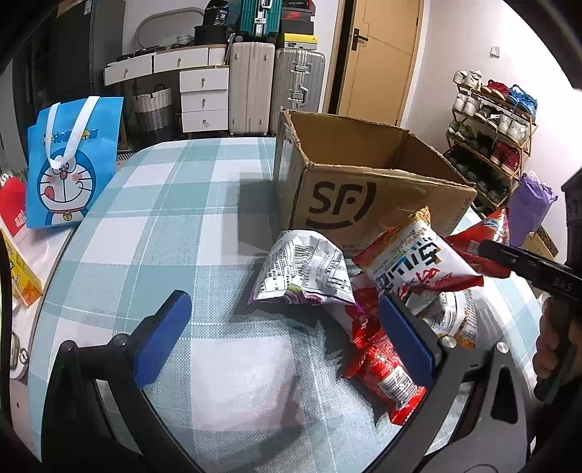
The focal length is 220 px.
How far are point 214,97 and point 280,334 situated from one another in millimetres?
1613

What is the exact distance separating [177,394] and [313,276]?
13.4 cm

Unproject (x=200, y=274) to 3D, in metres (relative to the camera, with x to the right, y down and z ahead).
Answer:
(-0.077, 0.043, 0.194)

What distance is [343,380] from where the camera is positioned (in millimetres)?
135

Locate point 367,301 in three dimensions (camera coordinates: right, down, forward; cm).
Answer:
(6.2, 5.4, 14.9)

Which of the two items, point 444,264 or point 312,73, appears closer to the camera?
point 444,264

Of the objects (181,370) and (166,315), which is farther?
(181,370)

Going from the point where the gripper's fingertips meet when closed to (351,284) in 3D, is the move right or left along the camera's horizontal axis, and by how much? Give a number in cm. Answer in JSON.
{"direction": "right", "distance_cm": 5.7}

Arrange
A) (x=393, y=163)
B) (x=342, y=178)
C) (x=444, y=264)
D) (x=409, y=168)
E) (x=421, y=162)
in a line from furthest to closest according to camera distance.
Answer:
(x=393, y=163) > (x=409, y=168) > (x=421, y=162) > (x=342, y=178) > (x=444, y=264)

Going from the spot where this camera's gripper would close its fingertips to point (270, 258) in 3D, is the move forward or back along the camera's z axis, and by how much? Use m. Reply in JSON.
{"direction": "forward", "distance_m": 0.027}

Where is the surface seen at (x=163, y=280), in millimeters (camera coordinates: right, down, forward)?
(-112, 49, 183)

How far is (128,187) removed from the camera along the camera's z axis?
286 mm

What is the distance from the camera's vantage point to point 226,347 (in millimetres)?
148

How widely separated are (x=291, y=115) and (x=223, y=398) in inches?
12.03

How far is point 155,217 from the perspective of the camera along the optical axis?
0.803 feet

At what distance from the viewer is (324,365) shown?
14.4 centimetres

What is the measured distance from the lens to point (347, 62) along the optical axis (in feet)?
4.855

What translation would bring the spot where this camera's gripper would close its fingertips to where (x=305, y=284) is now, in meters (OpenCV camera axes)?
(0.015, 0.004, 0.020)

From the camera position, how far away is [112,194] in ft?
0.890

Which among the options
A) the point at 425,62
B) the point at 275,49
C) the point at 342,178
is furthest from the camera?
the point at 425,62

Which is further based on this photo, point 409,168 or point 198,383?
point 409,168

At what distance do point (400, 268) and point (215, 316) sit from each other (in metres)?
0.144

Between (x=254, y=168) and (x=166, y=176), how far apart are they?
0.145 m

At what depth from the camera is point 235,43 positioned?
108.1cm

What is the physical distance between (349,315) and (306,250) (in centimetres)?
5.8

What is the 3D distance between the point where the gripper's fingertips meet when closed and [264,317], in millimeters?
58

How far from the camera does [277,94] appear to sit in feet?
4.522
